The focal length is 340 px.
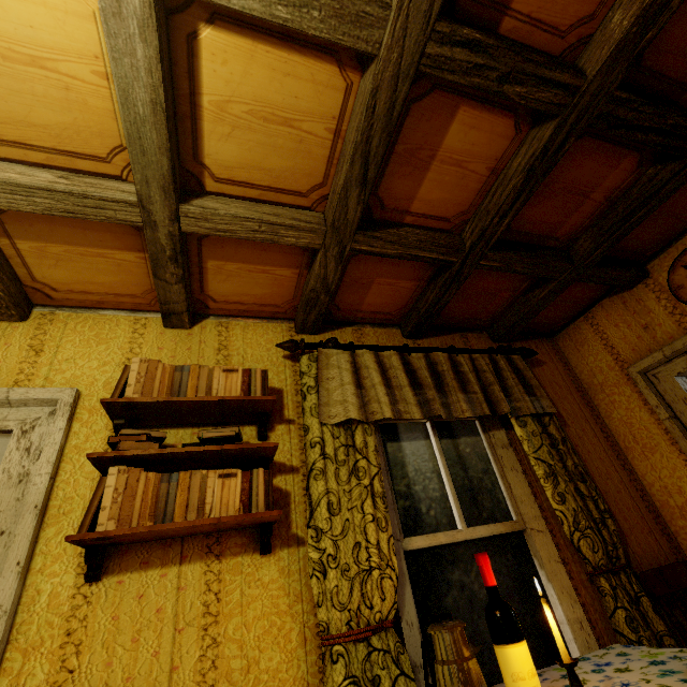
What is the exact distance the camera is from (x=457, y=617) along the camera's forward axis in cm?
175

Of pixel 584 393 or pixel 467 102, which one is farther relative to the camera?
pixel 584 393

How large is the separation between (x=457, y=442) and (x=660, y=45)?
7.14 feet

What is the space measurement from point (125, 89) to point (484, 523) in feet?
8.73

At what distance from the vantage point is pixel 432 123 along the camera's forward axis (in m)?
1.51

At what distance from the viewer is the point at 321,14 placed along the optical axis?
108 cm

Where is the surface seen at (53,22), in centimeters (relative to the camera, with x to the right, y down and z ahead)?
(-91, -101, 108)

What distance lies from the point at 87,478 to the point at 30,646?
0.59 meters

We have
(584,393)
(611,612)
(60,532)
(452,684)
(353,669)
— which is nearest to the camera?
(452,684)

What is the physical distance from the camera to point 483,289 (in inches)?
99.7

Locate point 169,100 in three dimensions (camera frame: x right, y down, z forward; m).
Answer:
(-0.62, -0.86, 1.21)

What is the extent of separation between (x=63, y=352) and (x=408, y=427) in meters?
2.08

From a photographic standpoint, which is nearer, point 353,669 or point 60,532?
point 353,669

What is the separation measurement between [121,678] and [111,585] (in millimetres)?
313

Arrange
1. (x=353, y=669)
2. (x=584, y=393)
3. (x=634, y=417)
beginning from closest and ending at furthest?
(x=353, y=669), (x=634, y=417), (x=584, y=393)

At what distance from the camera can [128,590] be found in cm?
141

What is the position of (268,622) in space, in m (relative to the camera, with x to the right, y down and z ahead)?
(-0.32, 1.20, 1.48)

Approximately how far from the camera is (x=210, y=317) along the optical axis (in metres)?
2.29

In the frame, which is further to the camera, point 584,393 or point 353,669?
point 584,393

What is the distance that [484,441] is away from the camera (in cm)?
240

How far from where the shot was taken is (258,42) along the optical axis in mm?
1193

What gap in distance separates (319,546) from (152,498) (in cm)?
75

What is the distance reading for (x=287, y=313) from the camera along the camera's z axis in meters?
2.42
